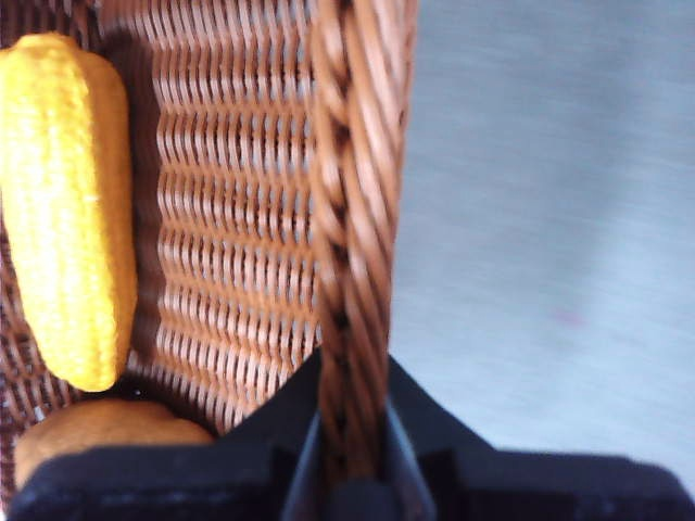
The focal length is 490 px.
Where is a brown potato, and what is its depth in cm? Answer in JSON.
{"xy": [78, 428], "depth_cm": 19.4}
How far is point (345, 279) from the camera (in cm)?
9.3
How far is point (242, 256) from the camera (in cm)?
17.4
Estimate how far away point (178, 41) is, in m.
0.174
